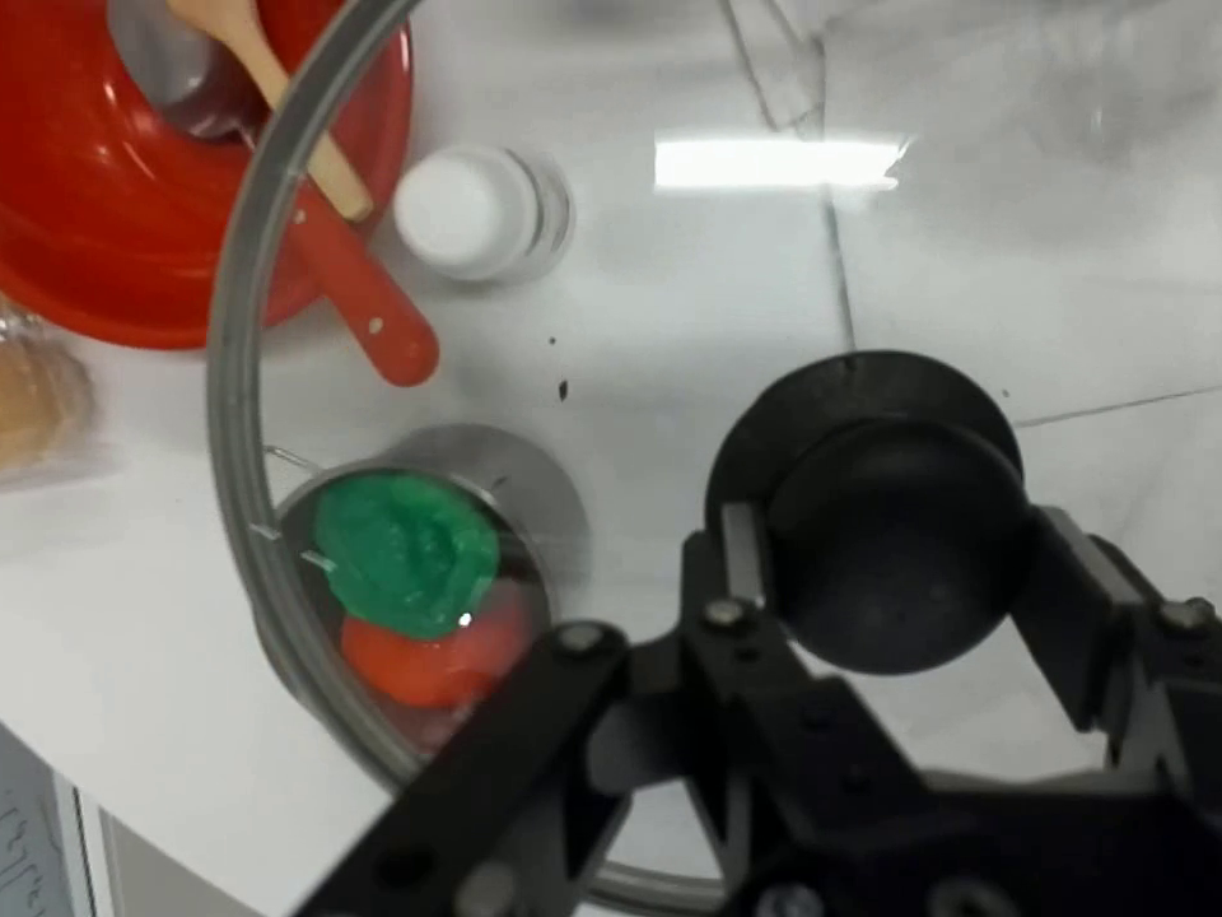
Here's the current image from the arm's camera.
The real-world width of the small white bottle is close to 38 mm.
